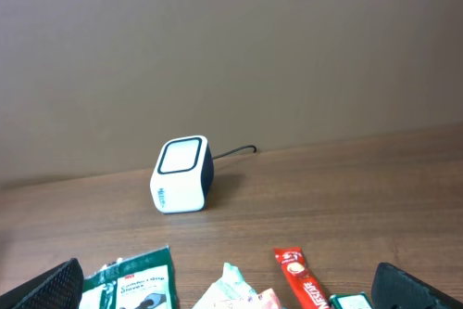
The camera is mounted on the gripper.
- How do I reposition the tool tip sideways and up or down so it's aimed at the teal packet at (129, 302)? Roughly is fine. Answer in a sentence.
- The alignment correction needed for the teal packet at (129, 302) in the gripper's frame is 11 cm to the left and 20 cm down.
- Teleop check: in the wrist view, should I jog up or down to line up with the red coffee stick at (311, 300), and how far? Roughly is fine. Answer in a sentence.
- From the hand camera's perspective, the red coffee stick at (311, 300) is offset from the gripper centerline by 14 cm down.
- Camera view: the red coffee stick at (311, 300) left or right of the gripper? Answer in a sentence.
- In the photo, the red coffee stick at (311, 300) is found to the right of the gripper.
